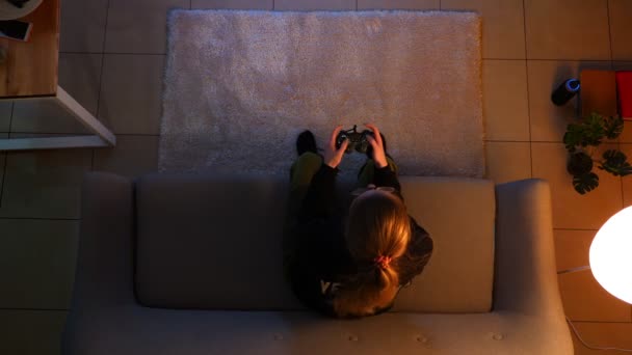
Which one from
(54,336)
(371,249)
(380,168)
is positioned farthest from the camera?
(54,336)

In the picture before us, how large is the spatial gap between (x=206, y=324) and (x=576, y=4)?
8.10ft

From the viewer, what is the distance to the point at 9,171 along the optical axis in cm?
218

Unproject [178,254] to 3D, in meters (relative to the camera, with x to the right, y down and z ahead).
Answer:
(-0.53, 0.30, 1.64)

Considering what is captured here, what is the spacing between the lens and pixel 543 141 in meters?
2.22

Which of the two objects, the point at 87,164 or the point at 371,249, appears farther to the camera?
the point at 87,164

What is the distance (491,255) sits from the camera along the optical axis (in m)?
1.66

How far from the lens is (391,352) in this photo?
4.70 ft

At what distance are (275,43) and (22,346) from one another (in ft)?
6.39

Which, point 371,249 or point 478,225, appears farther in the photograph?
point 478,225

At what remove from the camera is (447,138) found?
2.18m

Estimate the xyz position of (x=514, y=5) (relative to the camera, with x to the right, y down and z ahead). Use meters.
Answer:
(1.08, -0.94, 2.33)

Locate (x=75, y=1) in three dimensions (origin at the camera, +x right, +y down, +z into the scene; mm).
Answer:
(-1303, -954, 2320)

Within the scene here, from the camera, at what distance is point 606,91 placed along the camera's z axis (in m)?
2.12

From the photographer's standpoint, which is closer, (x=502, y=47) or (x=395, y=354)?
(x=395, y=354)

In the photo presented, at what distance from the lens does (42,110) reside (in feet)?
7.30

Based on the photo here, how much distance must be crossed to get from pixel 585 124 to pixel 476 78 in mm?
569

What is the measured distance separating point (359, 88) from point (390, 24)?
1.29 feet

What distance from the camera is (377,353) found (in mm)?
1430

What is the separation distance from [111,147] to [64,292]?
747 mm

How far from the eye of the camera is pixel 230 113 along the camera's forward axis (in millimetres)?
2193

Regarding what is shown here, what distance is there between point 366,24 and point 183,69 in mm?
987

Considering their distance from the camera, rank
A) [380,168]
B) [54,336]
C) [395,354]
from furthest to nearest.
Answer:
[54,336] > [380,168] > [395,354]
